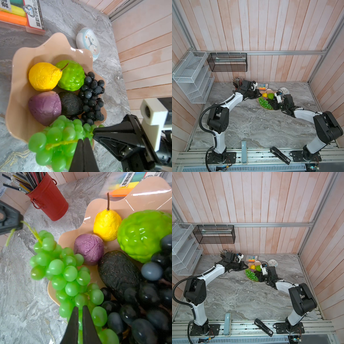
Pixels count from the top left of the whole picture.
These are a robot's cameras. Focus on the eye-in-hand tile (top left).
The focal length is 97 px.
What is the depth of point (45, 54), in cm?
20.2
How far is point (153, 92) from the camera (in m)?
0.59
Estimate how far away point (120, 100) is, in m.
0.53
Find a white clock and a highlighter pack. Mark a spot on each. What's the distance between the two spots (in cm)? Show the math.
White clock: at (88, 43), depth ≈ 33.6 cm
Highlighter pack: at (8, 13), depth ≈ 18.5 cm
Offset in the image plane ≈ 16.3 cm
Depth offset = 33.6 - 18.5 = 15.1 cm
Straight-line distance = sqrt(offset in the image plane^2 + depth offset^2) = sqrt(16.3^2 + 15.1^2) = 22.2 cm
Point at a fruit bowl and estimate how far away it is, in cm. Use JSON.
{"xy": [18, 104], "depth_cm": 15.5}
